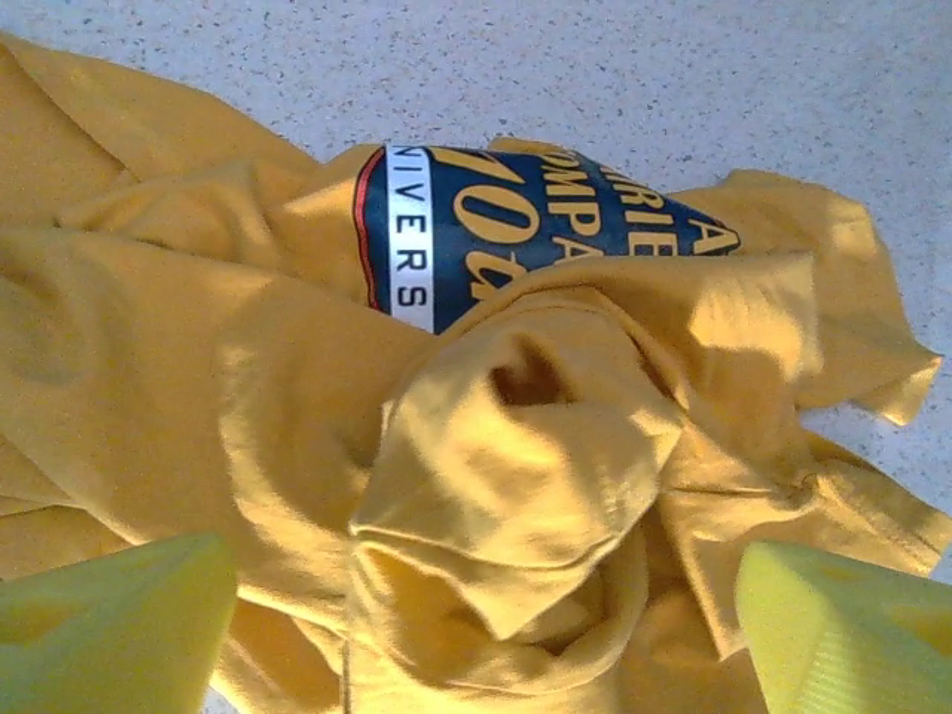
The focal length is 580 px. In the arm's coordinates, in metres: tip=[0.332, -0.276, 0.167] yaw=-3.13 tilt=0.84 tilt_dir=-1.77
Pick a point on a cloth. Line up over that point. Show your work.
Cloth: at (487, 484)
Going straight down, the gripper lands at: (443, 567)
Offset right in the picture ≈ 0.005 m
Offset up in the picture ≈ 0.017 m
Picture right, in the arm's axes = (cos(yaw), sin(yaw)) = (cos(-3.13), sin(-3.13)) = (-1.000, -0.012)
Picture up, in the arm's axes = (-sin(yaw), cos(yaw)) = (0.012, -1.000)
Move = offset right * picture right + offset up * picture up = 0.005 * (-1.000, -0.012) + 0.017 * (0.012, -1.000) = (-0.005, -0.017) m
Goal = tip + move = (0.332, -0.276) + (-0.005, -0.017) = (0.327, -0.293) m
Length of the move = sqrt((-0.005)^2 + (-0.017)^2) = 0.018 m
Lined up before the move (within 0.02 m)? 0.018 < 0.02, so yes
